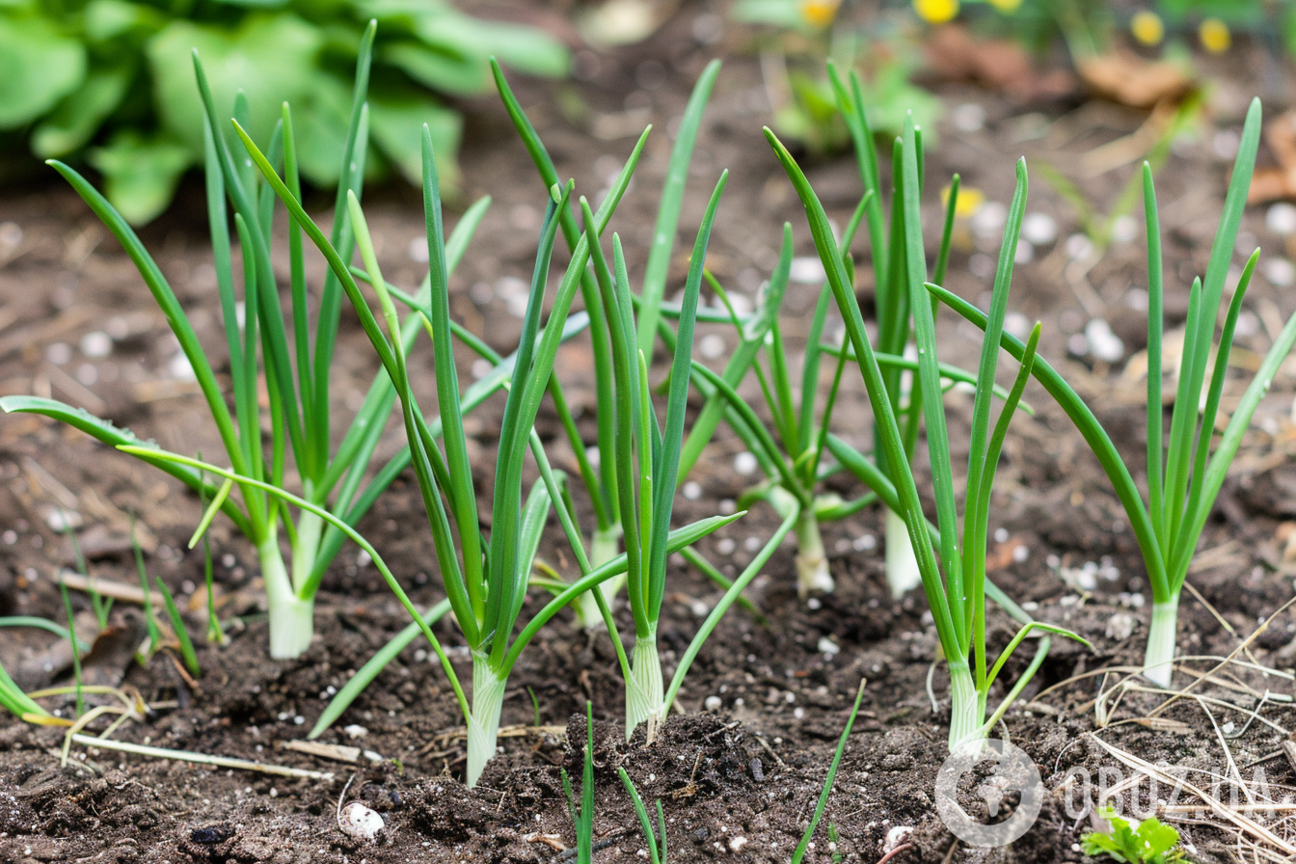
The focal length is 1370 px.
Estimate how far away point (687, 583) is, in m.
0.631
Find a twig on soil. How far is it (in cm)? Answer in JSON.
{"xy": [201, 758], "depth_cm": 51.8}
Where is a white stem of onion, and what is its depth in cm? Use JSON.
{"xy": [483, 716], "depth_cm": 50.2}
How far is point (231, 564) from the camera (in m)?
0.639
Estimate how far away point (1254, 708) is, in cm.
49.9
